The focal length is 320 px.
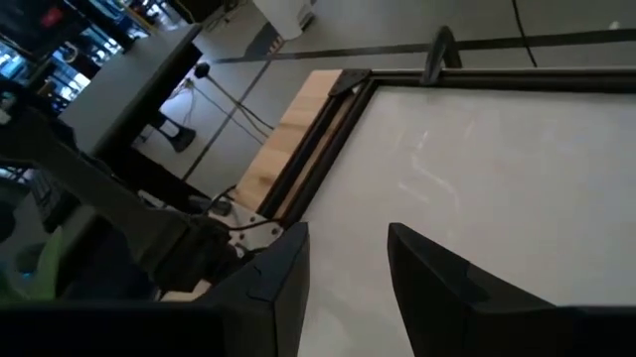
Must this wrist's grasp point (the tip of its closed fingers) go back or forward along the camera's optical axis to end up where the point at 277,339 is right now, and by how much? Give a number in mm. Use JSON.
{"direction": "back", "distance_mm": 48}

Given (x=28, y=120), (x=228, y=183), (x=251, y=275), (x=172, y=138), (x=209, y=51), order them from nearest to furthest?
1. (x=251, y=275)
2. (x=28, y=120)
3. (x=228, y=183)
4. (x=172, y=138)
5. (x=209, y=51)

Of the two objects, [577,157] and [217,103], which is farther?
[217,103]

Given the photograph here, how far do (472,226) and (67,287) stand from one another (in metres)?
0.846

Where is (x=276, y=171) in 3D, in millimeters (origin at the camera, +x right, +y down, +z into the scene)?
(-74, -15, 540)

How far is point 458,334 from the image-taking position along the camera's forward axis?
6.3 centimetres

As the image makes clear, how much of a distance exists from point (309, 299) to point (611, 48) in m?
1.593

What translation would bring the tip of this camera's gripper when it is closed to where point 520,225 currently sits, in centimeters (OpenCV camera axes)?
(18.7, 2.7, 20.7)

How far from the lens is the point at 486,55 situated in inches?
61.78

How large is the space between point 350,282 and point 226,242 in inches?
6.43

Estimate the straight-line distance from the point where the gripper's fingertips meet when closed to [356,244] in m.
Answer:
0.302

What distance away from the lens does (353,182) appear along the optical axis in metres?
0.457

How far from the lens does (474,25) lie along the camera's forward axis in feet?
5.631

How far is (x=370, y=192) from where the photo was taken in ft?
1.421

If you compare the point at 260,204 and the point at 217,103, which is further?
the point at 217,103

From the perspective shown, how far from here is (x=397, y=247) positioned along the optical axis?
0.309 feet

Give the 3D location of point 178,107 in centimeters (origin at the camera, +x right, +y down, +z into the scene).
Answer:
(-142.5, -72.7, 320.7)

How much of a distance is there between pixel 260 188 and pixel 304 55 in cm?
219.0

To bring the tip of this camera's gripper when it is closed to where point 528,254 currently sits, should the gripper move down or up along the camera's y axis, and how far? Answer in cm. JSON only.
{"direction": "down", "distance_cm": 5.1}

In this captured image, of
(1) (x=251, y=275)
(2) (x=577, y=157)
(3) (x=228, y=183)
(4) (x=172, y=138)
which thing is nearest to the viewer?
(1) (x=251, y=275)

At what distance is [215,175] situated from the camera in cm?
226.1

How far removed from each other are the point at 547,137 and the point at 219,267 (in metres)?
0.408

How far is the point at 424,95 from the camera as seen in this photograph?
0.471m

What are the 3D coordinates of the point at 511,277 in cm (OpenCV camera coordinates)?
(17.8, 9.1, 29.8)

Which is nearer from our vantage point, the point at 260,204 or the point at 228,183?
the point at 260,204

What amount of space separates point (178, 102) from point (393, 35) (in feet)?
7.520

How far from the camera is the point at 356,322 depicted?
351mm
